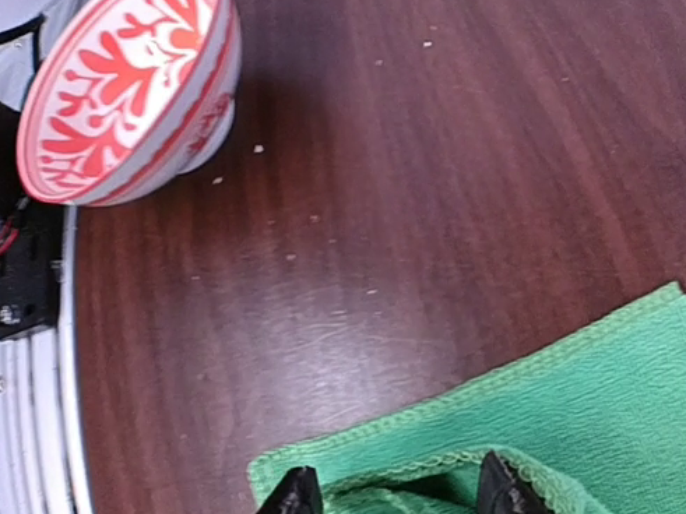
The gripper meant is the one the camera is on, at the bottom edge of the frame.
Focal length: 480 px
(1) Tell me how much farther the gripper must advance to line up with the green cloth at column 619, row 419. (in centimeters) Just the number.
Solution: 2.2
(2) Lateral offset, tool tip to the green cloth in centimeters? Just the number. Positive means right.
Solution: +6.1
